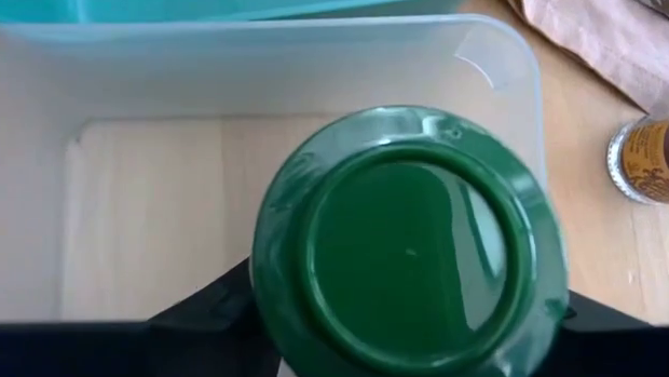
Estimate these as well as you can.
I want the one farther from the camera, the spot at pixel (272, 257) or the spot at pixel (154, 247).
the spot at pixel (154, 247)

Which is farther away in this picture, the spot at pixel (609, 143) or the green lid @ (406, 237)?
the spot at pixel (609, 143)

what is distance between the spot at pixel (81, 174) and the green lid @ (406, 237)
16.4 centimetres

